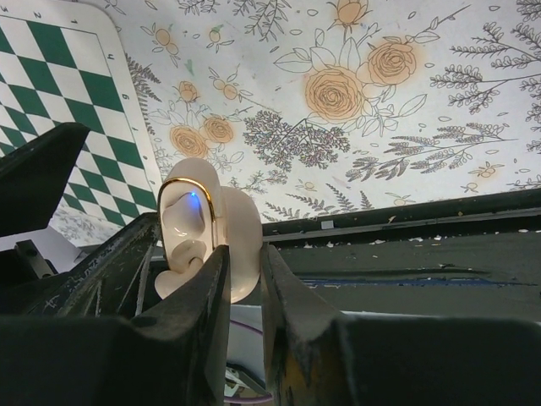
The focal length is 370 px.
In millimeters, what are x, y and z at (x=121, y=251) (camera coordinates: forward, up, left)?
(146, -20, 62)

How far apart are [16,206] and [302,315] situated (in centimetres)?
17.0

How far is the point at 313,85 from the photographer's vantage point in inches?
9.62

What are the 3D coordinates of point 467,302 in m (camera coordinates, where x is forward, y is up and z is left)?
(0.348, -0.092, -0.182)

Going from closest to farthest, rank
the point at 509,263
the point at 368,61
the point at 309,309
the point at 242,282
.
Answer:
the point at 309,309 < the point at 242,282 < the point at 368,61 < the point at 509,263

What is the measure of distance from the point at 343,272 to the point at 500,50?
0.842ft

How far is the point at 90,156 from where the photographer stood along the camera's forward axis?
40.9 centimetres

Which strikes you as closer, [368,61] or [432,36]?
[432,36]

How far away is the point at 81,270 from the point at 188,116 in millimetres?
194

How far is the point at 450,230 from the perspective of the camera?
29.8cm

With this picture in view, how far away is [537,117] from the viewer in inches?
8.26

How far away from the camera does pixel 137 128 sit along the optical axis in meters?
0.344

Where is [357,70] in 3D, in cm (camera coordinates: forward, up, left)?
(22.6, 8.0, -5.3)

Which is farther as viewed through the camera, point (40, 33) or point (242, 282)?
point (40, 33)

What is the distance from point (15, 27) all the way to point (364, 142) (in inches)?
12.17

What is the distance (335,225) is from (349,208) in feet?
0.115

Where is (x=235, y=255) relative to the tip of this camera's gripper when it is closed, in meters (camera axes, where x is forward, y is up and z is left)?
(0.000, -0.001, 0.004)

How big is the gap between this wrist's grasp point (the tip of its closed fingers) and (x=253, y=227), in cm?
1.1

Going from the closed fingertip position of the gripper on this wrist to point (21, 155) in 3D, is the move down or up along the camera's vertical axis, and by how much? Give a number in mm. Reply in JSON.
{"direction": "up", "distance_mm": 42}

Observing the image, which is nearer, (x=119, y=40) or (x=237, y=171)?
(x=119, y=40)

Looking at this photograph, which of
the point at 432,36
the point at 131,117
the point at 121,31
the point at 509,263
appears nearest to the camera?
the point at 432,36

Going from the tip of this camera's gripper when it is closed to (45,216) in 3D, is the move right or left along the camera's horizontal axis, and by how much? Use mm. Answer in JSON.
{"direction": "left", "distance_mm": 116}

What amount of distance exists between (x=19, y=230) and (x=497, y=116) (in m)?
0.276

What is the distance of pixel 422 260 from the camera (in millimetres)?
333

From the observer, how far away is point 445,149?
0.245m

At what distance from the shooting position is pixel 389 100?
9.18 inches

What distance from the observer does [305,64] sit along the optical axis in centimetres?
23.5
